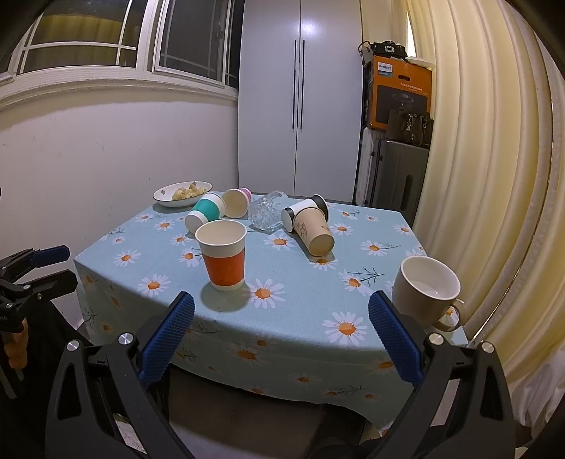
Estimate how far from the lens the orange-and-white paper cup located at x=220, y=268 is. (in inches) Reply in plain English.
Measured from the camera, the orange-and-white paper cup located at x=220, y=268 is 11.3 in away.
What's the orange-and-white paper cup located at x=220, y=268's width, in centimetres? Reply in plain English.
The breadth of the orange-and-white paper cup located at x=220, y=268 is about 5.9 cm.
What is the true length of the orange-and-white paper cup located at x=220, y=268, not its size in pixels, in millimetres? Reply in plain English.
Physically, the orange-and-white paper cup located at x=220, y=268 is about 106 mm in length.
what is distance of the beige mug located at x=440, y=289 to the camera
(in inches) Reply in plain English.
From the lens, the beige mug located at x=440, y=289 is about 9.9 in away.
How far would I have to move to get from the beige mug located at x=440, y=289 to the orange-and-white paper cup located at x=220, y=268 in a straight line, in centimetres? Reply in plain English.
The straight-line distance between the beige mug located at x=440, y=289 and the orange-and-white paper cup located at x=220, y=268 is 32.5 cm.
